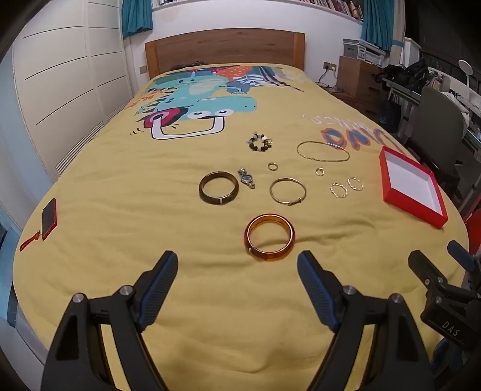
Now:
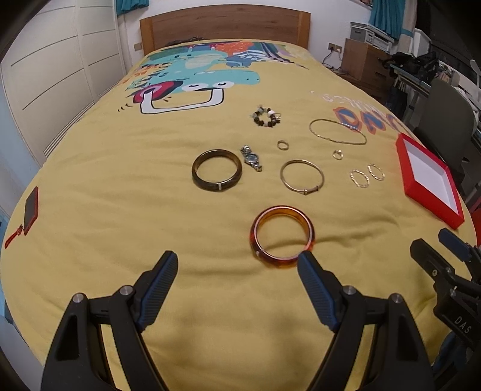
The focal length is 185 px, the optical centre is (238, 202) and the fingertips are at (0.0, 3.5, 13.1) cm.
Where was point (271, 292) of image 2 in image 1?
[261, 279]
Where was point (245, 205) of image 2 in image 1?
[241, 214]
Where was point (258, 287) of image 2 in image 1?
[251, 276]
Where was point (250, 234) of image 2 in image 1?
[244, 236]
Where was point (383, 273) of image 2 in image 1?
[357, 265]
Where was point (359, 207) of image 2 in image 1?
[337, 214]
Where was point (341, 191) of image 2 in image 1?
[321, 201]
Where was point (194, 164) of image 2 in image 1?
[201, 183]
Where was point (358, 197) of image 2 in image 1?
[336, 205]
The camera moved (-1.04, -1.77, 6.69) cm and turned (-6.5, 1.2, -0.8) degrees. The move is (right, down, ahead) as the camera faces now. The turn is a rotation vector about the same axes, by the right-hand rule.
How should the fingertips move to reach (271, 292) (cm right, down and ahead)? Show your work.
Same point in image 1: (261, 279)
Lens distortion: too large to triangulate
Depth ≈ 17.3 cm
Right of the camera ≈ 3.4 cm
Down from the camera ≈ 9.3 cm
From the fingertips = (right, down, depth) - fingertips = (3.4, 9.3, 17.3) - (0.0, 3.5, 13.1) = (3.4, 5.8, 4.2) cm
Would the fingertips close on that exact spot? no
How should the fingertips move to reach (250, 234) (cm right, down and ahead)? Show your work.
Same point in image 1: (244, 236)
Lens distortion: small
Corrected for the turn = (244, 236) rotated by (6.5, -1.2, 0.8) degrees = (240, 215)
Disparity in y = 215 - 234 = -19 px
Pixels from centre = 215 - 202 = 13 px
Depth = (focal length × move down - pixels from centre × move ahead) / disparity = (185 × (-1.77) - 13 × 6.69) / (-19) = (-327.45 - 86.97) / (-19) = -414.42 / (-19) = 21.8 cm
Right of the camera = (x - centre x) × depth / focal length = (250 - 238) × 21.8 / 185 = 1.4 cm
Down from the camera = (y - centre y) × depth / focal length = (234 - 202) × 21.8 / 185 = 3.8 cm
From the fingertips = (right, down, depth) - fingertips = (1.4, 3.8, 21.8) - (0.0, 3.5, 13.1) = (1.4, 0.3, 8.7) cm
Would the fingertips close on that exact spot? no
